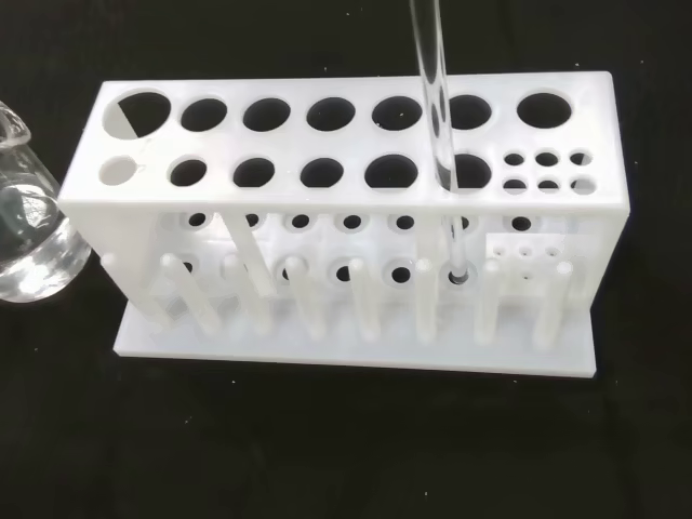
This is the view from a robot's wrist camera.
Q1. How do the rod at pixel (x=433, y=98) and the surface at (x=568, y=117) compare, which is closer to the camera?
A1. rod at pixel (x=433, y=98)

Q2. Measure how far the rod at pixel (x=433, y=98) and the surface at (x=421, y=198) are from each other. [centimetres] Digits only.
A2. 4.3

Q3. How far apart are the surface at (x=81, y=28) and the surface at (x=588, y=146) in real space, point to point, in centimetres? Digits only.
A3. 37.5

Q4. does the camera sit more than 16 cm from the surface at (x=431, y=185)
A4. yes

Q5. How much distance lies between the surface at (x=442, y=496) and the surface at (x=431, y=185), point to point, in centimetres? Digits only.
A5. 13.2

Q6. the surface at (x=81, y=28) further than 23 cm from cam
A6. yes

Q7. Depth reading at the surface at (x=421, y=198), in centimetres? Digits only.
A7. 25.0

